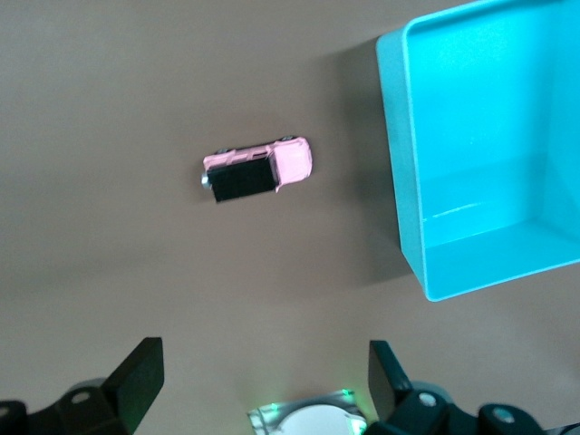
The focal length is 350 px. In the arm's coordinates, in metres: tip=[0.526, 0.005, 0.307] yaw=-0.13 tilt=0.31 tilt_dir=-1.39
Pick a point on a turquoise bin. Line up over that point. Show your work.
Turquoise bin: at (480, 76)
Going straight down, the gripper lands at: (256, 180)
Gap right in the image ≈ 0.280 m
Gap up in the image ≈ 0.106 m
Image right, in the arm's axes = (cos(yaw), sin(yaw)) = (cos(-0.13), sin(-0.13)) = (0.992, -0.130)
Image up, in the arm's axes = (-sin(yaw), cos(yaw)) = (0.130, 0.992)
Move = gap right · image right + gap up · image up = 0.280 · (0.992, -0.130) + 0.106 · (0.130, 0.992) = (0.292, 0.069) m
New position = tip + move = (0.526, 0.005) + (0.292, 0.069) = (0.818, 0.074) m
Distance to move = √(0.292² + 0.069²) = 0.300 m
Lined up before the move (within 0.02 m)? 0.300 ≥ 0.02, so no
